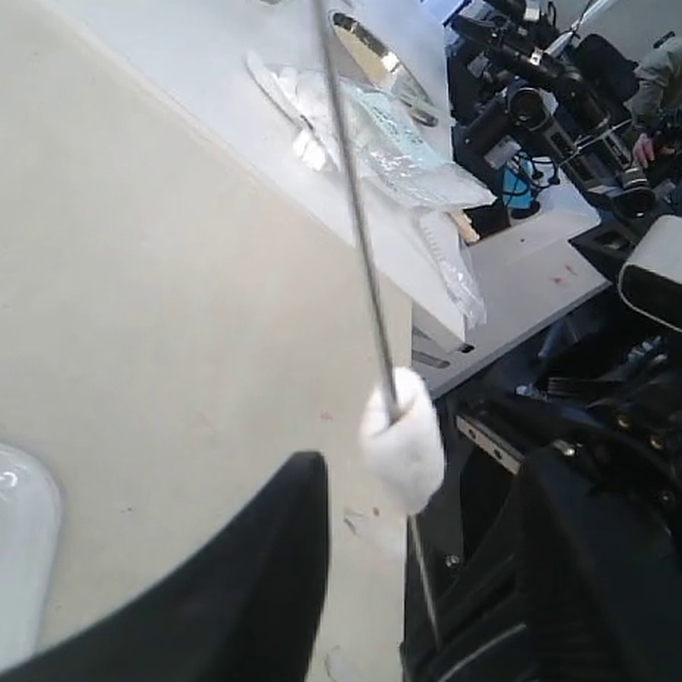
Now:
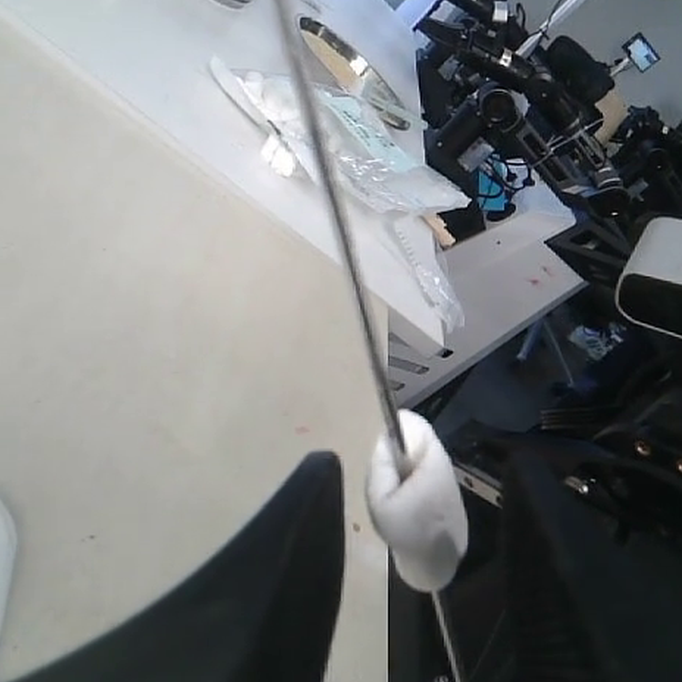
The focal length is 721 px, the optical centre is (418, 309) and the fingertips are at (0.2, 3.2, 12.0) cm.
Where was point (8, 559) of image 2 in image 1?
[54, 526]
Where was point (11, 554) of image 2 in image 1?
[57, 522]
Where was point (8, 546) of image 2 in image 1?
[54, 513]
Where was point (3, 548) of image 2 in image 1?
[50, 516]
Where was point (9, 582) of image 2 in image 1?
[55, 547]
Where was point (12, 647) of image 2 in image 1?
[55, 607]
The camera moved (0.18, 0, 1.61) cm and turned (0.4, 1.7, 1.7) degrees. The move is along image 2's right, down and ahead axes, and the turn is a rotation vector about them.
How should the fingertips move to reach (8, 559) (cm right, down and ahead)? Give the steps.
Match in image 1: (54, 526)
Lens distortion: small
Corrected for the turn = (54, 526) rotated by (-0.4, -1.7, -1.7) degrees = (33, 546)
Parallax in x = 33 - 8 = 25 px
Pixels from centre = 33 - 418 = -385 px
Depth = (focal length * move right - pixels from centre * move ahead) / parallax = (721 * 0.18 - (-385) * 1.61) / 25 = (129.78 - (-619.85)) / 25 = 749.63 / 25 = 30.0 cm
Right of the camera ≈ -16.8 cm
Down from the camera ≈ 10.3 cm
From the fingertips = (right, down, depth) - fingertips = (-16.8, 10.3, 30.0) - (0.2, 3.2, 12.0) = (-17.0, 7.1, 18.0) cm
Would closing now pinch that exact spot? no
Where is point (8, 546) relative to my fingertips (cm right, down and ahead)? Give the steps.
Match in image 1: (54, 513)
Lens distortion: small
Corrected for the turn = (54, 513) rotated by (-0.4, -1.7, -1.7) degrees = (32, 533)
Parallax in x = 32 - 8 = 24 px
Pixels from centre = 32 - 418 = -386 px
Depth = (focal length * move right - pixels from centre * move ahead) / parallax = (721 * 0.18 - (-386) * 1.61) / 24 = (129.78 - (-621.46)) / 24 = 751.24 / 24 = 31.3 cm
Right of the camera ≈ -17.6 cm
Down from the camera ≈ 10.1 cm
From the fingertips = (right, down, depth) - fingertips = (-17.6, 10.1, 31.3) - (0.2, 3.2, 12.0) = (-17.8, 6.9, 19.3) cm
Would closing now pinch that exact spot? no
